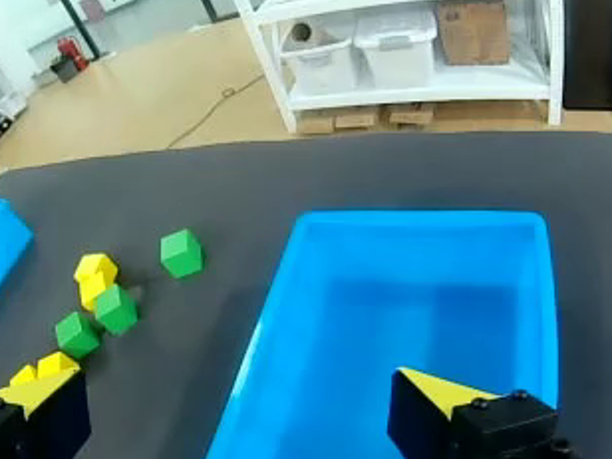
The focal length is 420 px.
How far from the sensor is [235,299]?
0.359 m

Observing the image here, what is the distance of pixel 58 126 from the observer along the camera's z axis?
2931mm

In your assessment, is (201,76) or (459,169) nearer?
(459,169)

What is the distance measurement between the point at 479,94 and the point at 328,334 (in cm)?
136.8

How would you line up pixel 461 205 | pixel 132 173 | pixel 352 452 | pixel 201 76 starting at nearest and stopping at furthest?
1. pixel 352 452
2. pixel 461 205
3. pixel 132 173
4. pixel 201 76

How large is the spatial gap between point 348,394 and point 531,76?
4.912 feet

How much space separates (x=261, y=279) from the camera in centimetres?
36.7

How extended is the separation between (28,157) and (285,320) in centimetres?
332.4

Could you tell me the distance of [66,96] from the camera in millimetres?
3446

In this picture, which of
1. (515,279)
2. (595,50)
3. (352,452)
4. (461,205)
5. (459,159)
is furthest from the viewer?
(595,50)

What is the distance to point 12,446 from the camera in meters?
0.055

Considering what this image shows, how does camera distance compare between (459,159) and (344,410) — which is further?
(459,159)

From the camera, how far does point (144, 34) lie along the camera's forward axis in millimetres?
3576

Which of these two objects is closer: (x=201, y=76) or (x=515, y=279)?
(x=515, y=279)

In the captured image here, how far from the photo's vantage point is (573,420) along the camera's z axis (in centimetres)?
21.2

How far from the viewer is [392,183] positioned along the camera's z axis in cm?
39.8

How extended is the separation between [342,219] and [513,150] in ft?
0.721

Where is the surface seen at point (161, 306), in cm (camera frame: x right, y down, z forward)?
(-13.5, 7.4, 37.6)

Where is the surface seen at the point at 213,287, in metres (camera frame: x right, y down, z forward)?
(-0.084, 0.053, 0.376)

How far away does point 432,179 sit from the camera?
38.6 cm

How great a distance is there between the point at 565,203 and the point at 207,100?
218.6cm

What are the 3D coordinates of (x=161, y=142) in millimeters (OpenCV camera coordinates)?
(-751, -465, 2093)

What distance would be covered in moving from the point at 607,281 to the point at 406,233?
17.5 centimetres
